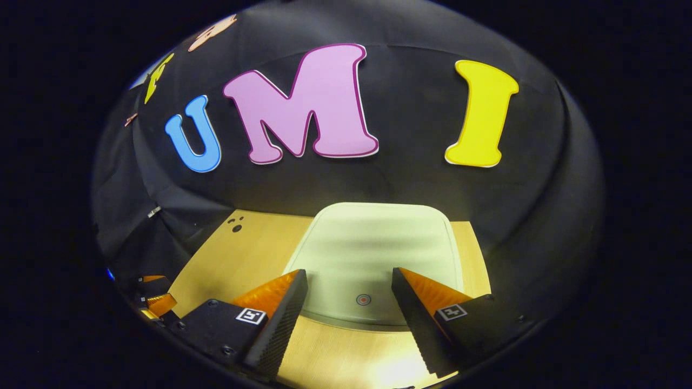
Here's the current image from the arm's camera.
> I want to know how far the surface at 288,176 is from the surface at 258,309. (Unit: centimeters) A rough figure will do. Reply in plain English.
The estimated distance from the surface at 258,309 to the surface at 288,176 is 44 centimeters.
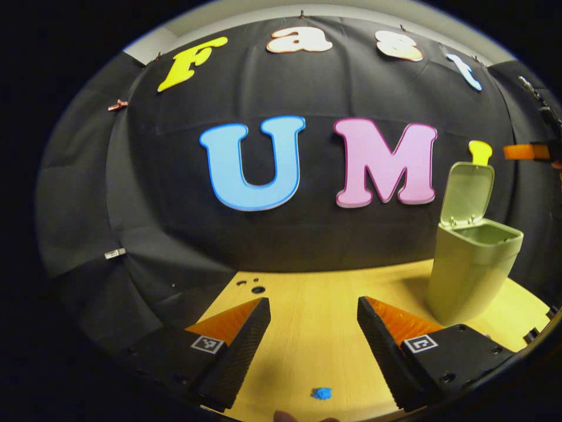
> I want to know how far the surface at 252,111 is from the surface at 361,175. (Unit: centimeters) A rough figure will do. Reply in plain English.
The estimated distance from the surface at 361,175 to the surface at 252,111 is 40 centimeters.
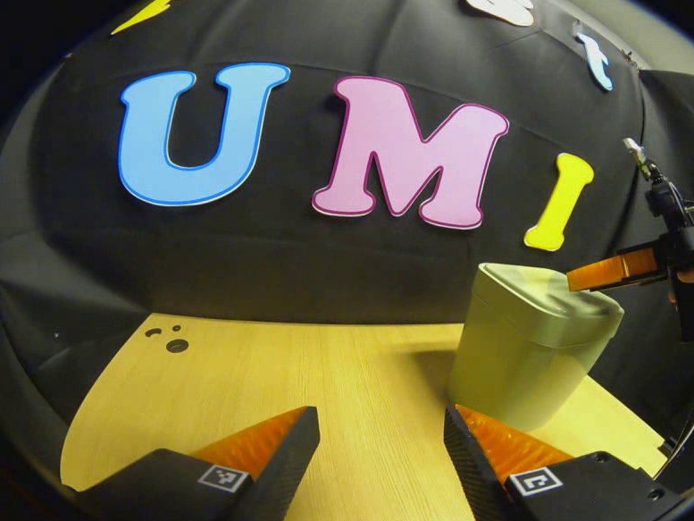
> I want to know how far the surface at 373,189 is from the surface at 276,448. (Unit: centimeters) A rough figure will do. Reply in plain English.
The estimated distance from the surface at 276,448 to the surface at 373,189 is 48 centimeters.
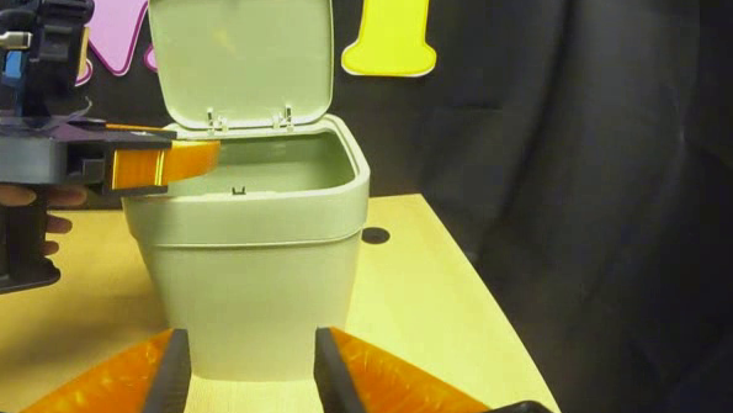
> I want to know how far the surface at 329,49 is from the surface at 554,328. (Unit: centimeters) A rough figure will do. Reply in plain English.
The estimated distance from the surface at 554,328 to the surface at 329,49 is 65 centimeters.
